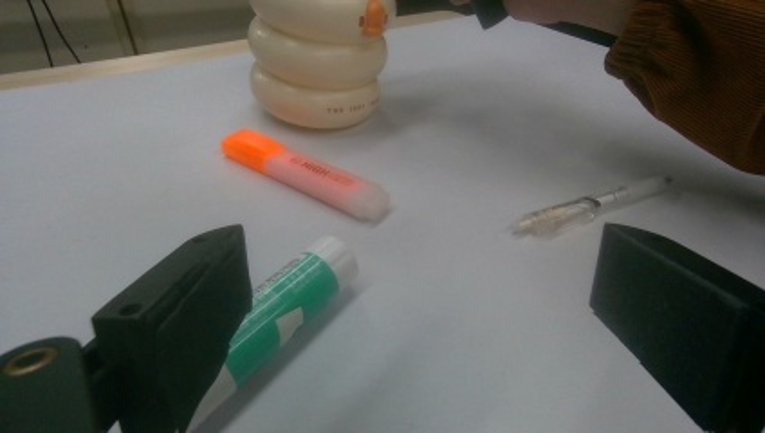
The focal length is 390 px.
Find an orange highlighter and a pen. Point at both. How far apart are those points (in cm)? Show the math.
Orange highlighter: at (332, 184), depth ≈ 23.2 cm
Pen: at (543, 222), depth ≈ 23.6 cm
Offset across the image ≈ 12.9 cm
Depth offset = 23.6 − 23.2 = 0.4 cm
Straight-line distance = √(offset across the image² + depth offset²) = √(12.9² + 0.4²) = 12.9 cm
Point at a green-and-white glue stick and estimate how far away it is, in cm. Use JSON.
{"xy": [293, 294], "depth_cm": 15.9}
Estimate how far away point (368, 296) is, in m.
0.190
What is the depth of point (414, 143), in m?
0.302
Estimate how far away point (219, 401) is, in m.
0.132
